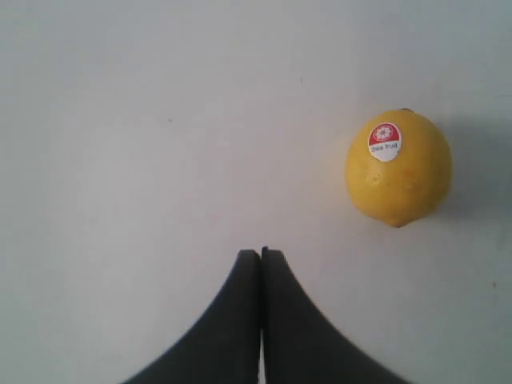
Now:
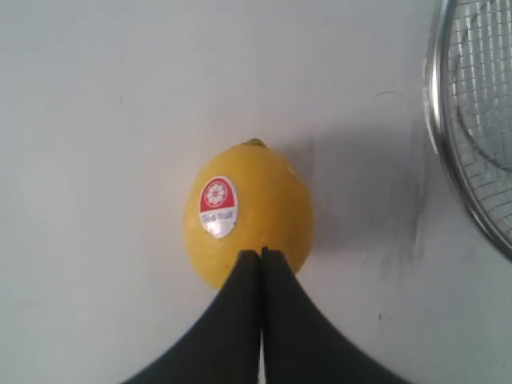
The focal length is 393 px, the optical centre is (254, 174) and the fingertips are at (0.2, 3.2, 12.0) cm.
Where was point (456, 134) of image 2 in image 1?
out of view
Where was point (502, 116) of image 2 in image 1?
out of view
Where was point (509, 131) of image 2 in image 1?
out of view
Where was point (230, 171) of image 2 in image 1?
[393, 119]
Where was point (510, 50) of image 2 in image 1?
out of view
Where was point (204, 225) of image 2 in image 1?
[373, 154]
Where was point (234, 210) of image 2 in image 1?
[398, 142]
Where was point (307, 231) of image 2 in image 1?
[448, 173]
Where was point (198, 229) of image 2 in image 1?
[365, 159]
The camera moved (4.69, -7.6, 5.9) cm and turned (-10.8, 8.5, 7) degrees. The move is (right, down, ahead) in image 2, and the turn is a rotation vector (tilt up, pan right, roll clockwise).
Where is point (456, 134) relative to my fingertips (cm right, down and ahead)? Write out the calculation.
Match in image 1: out of view, so can't triangulate
Estimated depth ≈ 21.2 cm
Right of the camera = (x - centre x) * depth / focal length = (456 - 254) * 21.2 / 393 = 10.9 cm
Down from the camera = (y - centre y) * depth / focal length = (134 - 174) * 21.2 / 393 = -2.2 cm
Offset = (right, down, depth) - fingertips = (10.9, -2.2, 21.2) - (0.2, 3.2, 12.0) = (10.7, -5.4, 9.2) cm
Between the fingers? no
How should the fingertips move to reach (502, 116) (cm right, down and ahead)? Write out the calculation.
Match in image 1: out of view, so can't triangulate
Estimated depth ≈ 21.5 cm
Right of the camera ≈ 13.4 cm
Down from the camera ≈ -3.1 cm
Offset = (right, down, depth) - fingertips = (13.4, -3.1, 21.5) - (0.2, 3.2, 12.0) = (13.2, -6.3, 9.5) cm
Between the fingers? no
